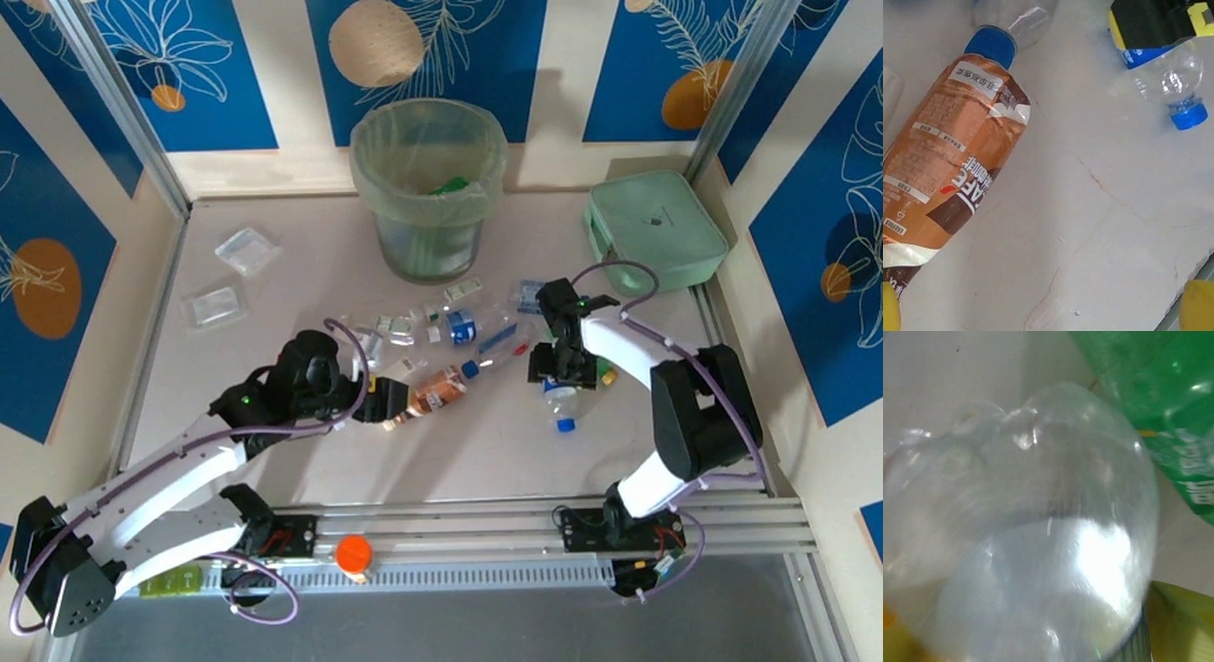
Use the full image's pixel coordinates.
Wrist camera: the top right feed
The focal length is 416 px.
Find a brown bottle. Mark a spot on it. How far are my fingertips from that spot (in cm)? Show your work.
Where the fingertips would meet: pixel (1039, 303), depth ≈ 9.4 cm
Brown bottle: pixel (942, 167), depth ≈ 20.2 cm
Ahead = object depth - fingertip depth = 20.2 - 9.4 = 10.8 cm
Right of the fingertips ≈ -4.5 cm
Down from the fingertips ≈ -2.6 cm
Total distance = √(ahead² + right² + down²) = √(10.8² + (-4.5)² + (-2.6)²) = 12.0 cm
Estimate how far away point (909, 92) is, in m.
0.264
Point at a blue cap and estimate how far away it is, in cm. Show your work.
Position in the image: (1187, 115)
Edge pixels: (1171, 120), (1206, 110)
Apparent span = √((1206 - 1171)² + (120 - 110)²) = 36 px
Actual span ≈ 3.2 cm
Depth = focal length × actual span / apparent span = 416 × 3.2 / 36 = 37.0 cm
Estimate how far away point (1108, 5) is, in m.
0.395
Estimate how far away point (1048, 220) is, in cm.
29.1
